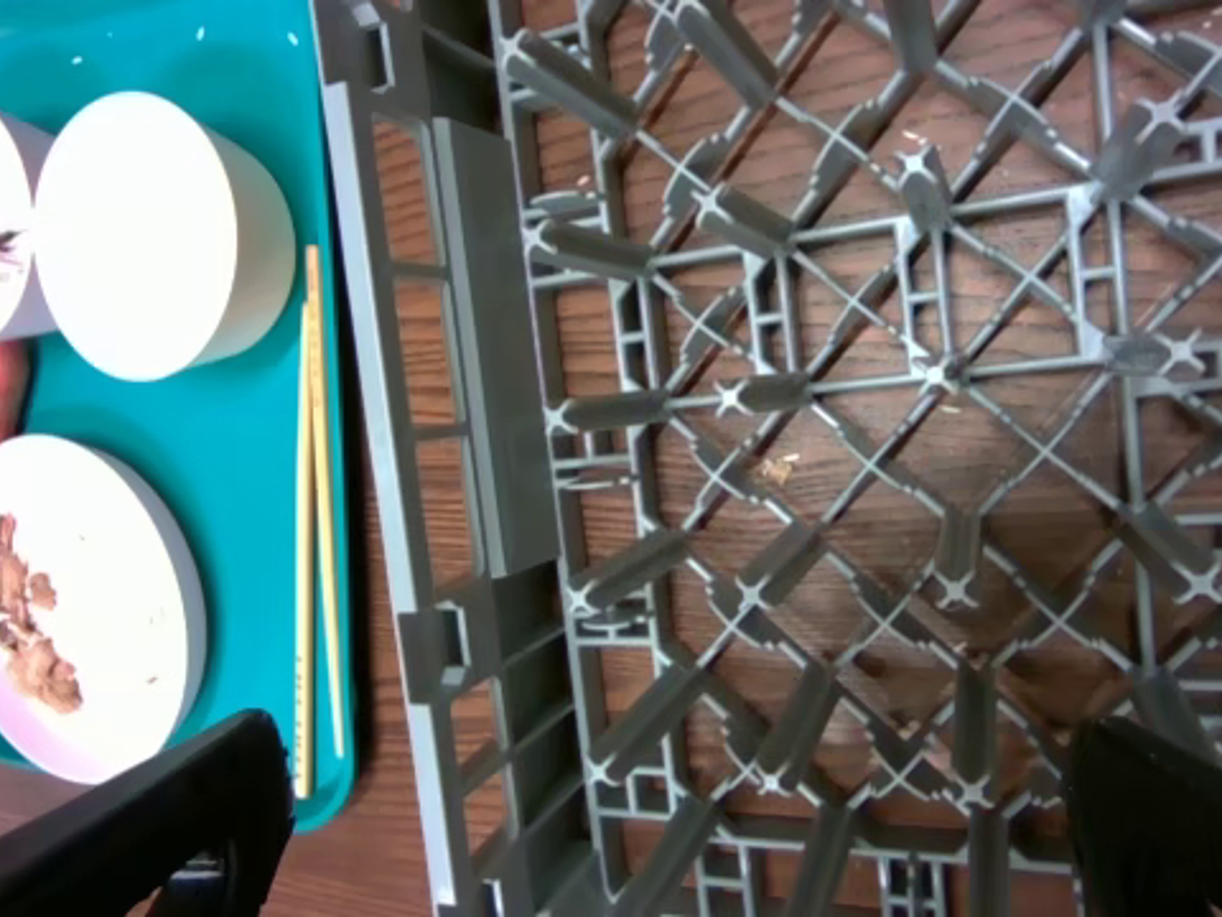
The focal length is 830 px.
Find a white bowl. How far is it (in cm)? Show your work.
Location: (161, 212)
Edges: (116, 96), (202, 363)
Size in pixels = √((202 − 116)² + (363 − 96)²) = 281 px
Real size ≈ 11.5 cm
Depth = focal length × real size ÷ size in pixels = 830 × 11.5 ÷ 281 = 34.0 cm
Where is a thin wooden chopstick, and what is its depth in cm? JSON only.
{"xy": [314, 266], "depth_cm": 36.8}
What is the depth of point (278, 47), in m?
0.370
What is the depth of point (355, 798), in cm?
40.2
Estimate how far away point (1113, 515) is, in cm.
26.7
